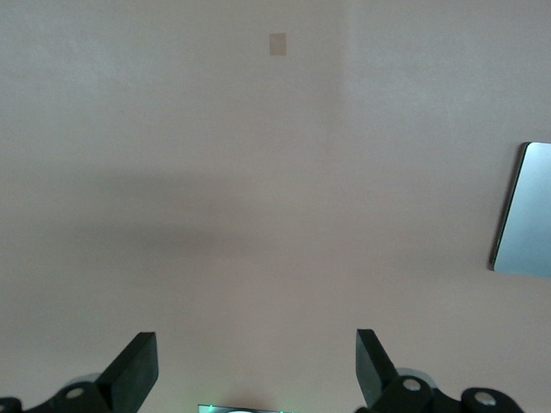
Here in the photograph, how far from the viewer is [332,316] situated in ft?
1.89

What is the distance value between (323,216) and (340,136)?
0.13 meters

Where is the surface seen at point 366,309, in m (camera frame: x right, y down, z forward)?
(0.156, 0.177, 0.572)

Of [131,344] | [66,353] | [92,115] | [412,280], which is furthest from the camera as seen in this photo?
[66,353]

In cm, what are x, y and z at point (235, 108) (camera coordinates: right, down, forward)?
(-5.9, -14.6, 50.3)

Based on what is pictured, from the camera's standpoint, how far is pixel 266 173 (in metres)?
0.52

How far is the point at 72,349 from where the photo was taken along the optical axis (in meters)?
0.61

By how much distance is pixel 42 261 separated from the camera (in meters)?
0.57

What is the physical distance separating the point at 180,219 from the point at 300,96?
0.883 ft

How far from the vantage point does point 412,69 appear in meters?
0.48

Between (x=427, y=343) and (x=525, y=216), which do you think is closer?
(x=525, y=216)

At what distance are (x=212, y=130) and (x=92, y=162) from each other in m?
0.20

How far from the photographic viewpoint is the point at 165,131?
20.27 inches

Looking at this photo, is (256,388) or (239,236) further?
(256,388)

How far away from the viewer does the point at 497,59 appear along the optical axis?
0.47 meters

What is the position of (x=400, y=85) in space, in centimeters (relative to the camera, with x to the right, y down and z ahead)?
(18.2, -17.6, 48.7)

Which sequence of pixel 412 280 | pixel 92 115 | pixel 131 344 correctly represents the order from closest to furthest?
pixel 131 344
pixel 92 115
pixel 412 280

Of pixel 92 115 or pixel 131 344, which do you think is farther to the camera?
pixel 92 115

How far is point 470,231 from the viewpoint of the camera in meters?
0.53

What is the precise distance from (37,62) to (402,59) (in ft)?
1.74

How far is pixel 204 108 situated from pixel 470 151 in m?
0.41

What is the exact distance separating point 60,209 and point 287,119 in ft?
1.30

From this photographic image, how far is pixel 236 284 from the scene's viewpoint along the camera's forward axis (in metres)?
0.57
